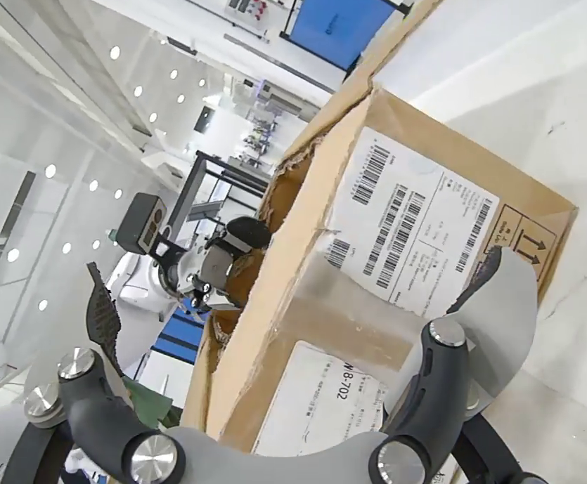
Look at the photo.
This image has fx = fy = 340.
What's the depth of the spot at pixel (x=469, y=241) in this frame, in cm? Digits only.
19.0
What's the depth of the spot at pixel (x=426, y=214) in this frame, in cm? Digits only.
18.2
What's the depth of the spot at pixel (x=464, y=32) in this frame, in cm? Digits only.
204.4
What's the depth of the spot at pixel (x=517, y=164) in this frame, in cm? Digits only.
28.1
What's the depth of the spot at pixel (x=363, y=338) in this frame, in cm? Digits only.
18.1
